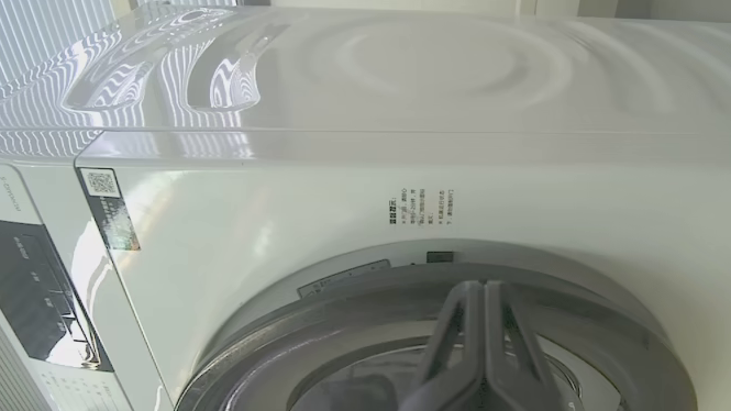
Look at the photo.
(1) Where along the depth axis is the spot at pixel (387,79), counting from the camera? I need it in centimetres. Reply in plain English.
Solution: The camera sees the spot at pixel (387,79) at a depth of 46.9 centimetres.
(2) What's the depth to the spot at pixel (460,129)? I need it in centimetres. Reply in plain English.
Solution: From where the picture was taken, the spot at pixel (460,129) is about 39.0 centimetres away.
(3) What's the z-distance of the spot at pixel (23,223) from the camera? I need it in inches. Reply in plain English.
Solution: The camera sees the spot at pixel (23,223) at a depth of 16.3 inches.
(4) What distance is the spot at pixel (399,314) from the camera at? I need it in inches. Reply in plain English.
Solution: The depth of the spot at pixel (399,314) is 14.6 inches.
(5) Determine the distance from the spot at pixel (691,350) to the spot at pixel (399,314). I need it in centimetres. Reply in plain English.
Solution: The distance separating the spot at pixel (691,350) and the spot at pixel (399,314) is roughly 27.6 centimetres.
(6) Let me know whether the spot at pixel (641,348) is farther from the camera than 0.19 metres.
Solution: Yes.
